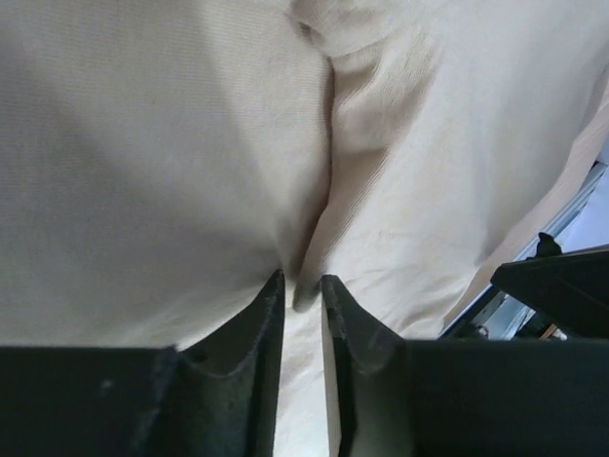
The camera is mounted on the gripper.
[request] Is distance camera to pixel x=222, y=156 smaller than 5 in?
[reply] Yep.
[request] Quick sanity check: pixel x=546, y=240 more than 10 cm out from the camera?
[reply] Yep.
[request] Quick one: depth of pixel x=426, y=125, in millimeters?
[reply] 148 mm.
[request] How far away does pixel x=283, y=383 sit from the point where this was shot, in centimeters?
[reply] 21.0 cm.
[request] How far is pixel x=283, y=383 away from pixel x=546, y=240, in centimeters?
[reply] 18.7 cm.
